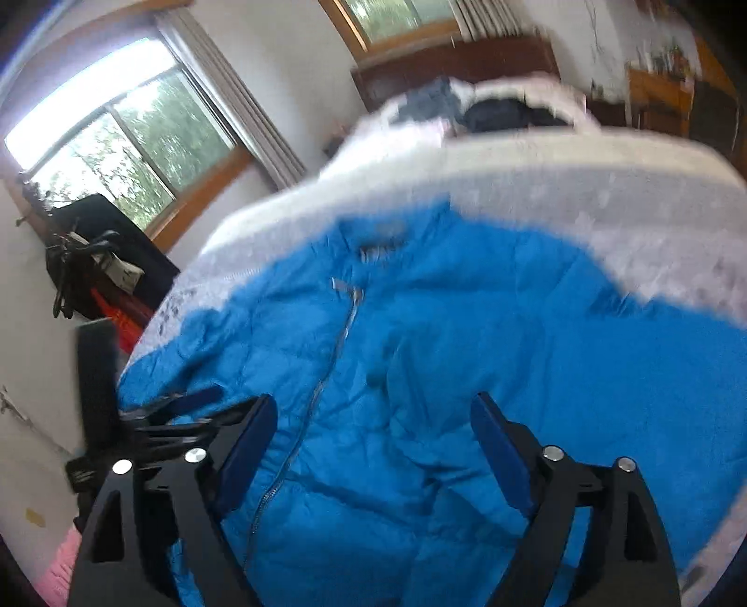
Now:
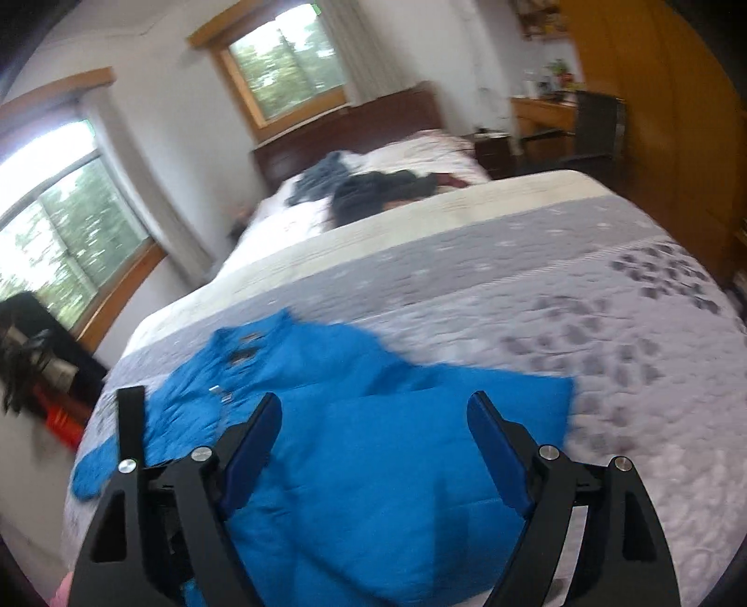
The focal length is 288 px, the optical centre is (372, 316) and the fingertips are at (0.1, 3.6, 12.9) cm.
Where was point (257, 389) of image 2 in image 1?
[408, 288]
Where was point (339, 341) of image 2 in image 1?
[535, 244]
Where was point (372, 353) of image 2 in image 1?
[577, 268]
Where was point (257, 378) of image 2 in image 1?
[409, 275]
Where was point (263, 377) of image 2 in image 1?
[419, 273]
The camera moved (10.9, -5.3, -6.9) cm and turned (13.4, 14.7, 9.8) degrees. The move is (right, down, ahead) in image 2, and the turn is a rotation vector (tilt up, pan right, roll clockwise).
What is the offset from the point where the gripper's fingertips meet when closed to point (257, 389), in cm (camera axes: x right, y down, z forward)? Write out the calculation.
Match in image 1: (408, 288)
Lens distortion: too large to triangulate
Depth by eye ≈ 33.7 cm
Right of the camera ≈ -14.6 cm
Down from the camera ≈ 9.2 cm
From the fingertips = (right, down, depth) − fingertips = (-14.6, 9.2, 33.7) − (0.1, 3.6, 12.9) = (-14.7, 5.6, 20.8) cm
Is that point where the fingertips would close? no
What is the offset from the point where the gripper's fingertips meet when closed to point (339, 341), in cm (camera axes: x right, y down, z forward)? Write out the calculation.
Match in image 1: (535, 244)
Lens distortion: too large to triangulate
Depth by eye ≈ 32.3 cm
Right of the camera = (x − centre x) × depth / focal length = (339 − 372) × 32.3 / 288 = -3.7 cm
Down from the camera = (y − centre y) × depth / focal length = (341 − 316) × 32.3 / 288 = 2.8 cm
From the fingertips = (right, down, depth) − fingertips = (-3.7, 2.8, 32.3) − (0.1, 3.6, 12.9) = (-3.8, -0.8, 19.4) cm
Is that point where the fingertips would close? no
